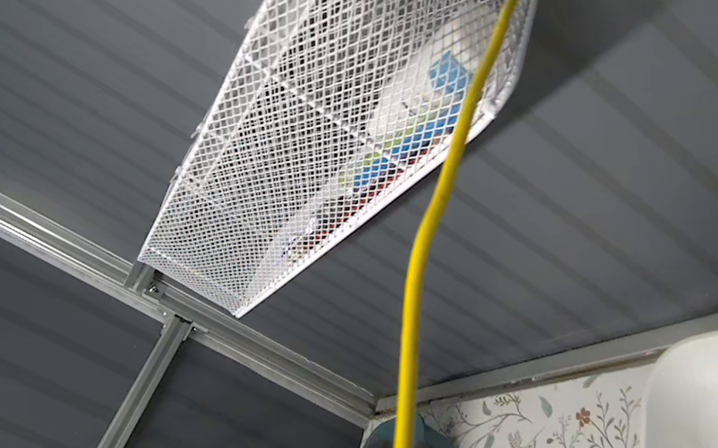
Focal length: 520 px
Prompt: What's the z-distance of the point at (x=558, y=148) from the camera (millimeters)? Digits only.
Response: 393

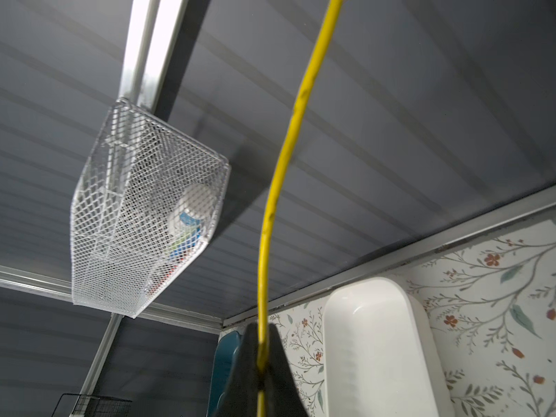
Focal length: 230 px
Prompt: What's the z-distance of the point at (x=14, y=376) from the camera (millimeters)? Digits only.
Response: 589

